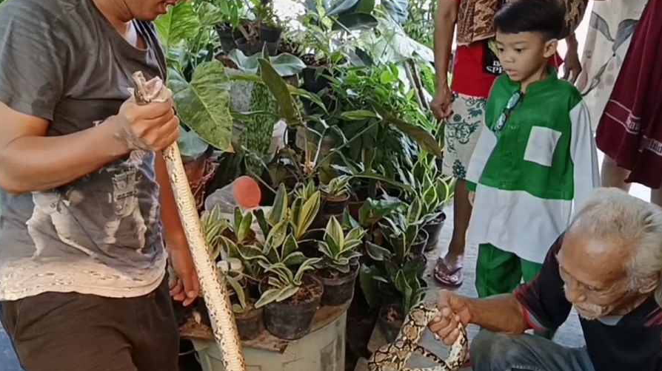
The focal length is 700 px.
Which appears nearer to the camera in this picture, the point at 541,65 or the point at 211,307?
the point at 211,307

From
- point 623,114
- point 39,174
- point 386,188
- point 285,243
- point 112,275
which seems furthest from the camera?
point 386,188

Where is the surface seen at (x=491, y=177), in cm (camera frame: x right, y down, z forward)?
(50, -2, 218)

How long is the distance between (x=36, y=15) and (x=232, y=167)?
1.42 m

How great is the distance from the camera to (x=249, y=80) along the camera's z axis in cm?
224

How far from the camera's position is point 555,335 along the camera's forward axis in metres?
2.59

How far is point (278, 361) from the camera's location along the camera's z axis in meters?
1.97

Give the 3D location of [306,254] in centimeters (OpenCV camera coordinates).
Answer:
(-8, 22, 223)

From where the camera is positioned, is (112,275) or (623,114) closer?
(112,275)

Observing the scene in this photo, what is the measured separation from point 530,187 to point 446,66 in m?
0.64

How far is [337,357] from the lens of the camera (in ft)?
7.06

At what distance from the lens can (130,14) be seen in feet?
3.96

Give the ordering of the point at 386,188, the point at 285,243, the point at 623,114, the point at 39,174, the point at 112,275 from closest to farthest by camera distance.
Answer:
the point at 39,174 → the point at 112,275 → the point at 285,243 → the point at 623,114 → the point at 386,188

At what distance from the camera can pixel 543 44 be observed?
207 centimetres

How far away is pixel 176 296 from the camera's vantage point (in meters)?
1.70

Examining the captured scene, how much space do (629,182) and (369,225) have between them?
0.98 m

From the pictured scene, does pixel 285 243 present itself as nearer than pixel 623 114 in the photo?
Yes

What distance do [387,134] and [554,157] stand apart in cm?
97

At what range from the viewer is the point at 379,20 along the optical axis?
2796mm

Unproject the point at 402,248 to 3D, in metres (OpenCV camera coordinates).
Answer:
(0.26, 0.23, 2.58)

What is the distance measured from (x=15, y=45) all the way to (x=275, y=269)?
1043 millimetres

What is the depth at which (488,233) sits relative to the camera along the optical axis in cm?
219

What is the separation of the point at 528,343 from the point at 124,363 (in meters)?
1.03
